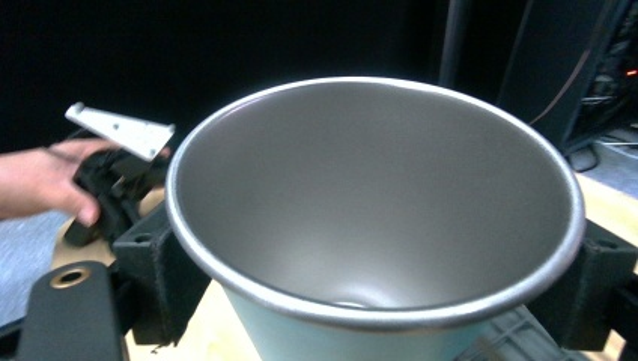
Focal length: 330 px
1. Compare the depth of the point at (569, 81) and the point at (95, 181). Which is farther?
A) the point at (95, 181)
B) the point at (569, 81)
B)
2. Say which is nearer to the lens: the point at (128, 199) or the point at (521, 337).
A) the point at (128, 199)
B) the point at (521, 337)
B)
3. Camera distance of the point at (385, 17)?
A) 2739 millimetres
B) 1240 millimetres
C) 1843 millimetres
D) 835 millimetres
B)
